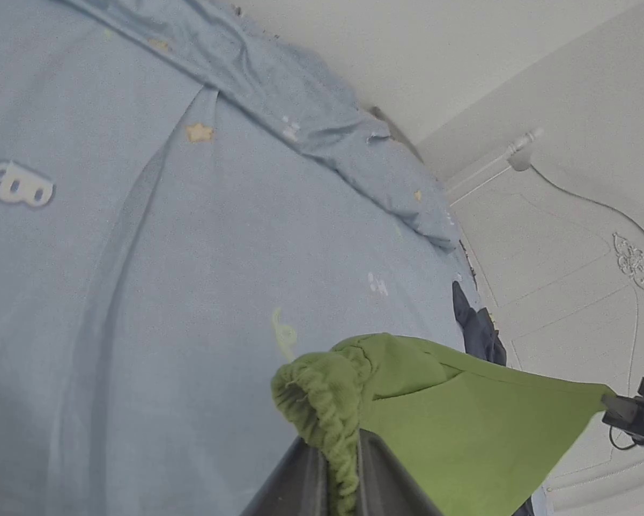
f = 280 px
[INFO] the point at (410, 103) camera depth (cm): 143.5
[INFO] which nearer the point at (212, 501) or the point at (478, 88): point at (212, 501)
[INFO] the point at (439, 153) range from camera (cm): 149.0
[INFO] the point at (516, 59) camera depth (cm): 117.8
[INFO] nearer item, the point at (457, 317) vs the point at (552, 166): point at (457, 317)
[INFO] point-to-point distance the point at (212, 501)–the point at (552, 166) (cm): 139.0
